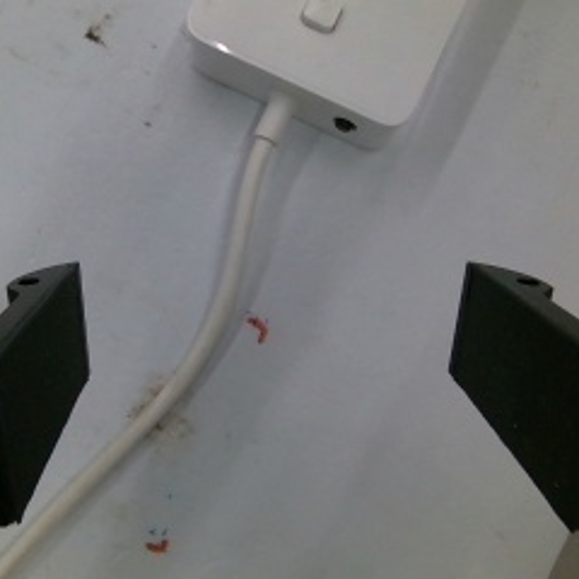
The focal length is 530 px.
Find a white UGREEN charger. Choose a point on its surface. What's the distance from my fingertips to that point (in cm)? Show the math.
Where the fingertips would meet: at (269, 324), depth ≈ 11.4 cm
White UGREEN charger: at (346, 54), depth ≈ 18.1 cm
Forward = object depth − fingertip depth = 18.1 − 11.4 = 6.7 cm
Right of the fingertips ≈ 3.2 cm
Down from the fingertips ≈ -8.9 cm
Total distance = √(forward² + right² + down²) = √(6.7² + 3.2² + (-8.9)²) = 11.6 cm
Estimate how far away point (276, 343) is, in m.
0.21
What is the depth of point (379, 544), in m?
0.21
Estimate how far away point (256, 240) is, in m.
0.21
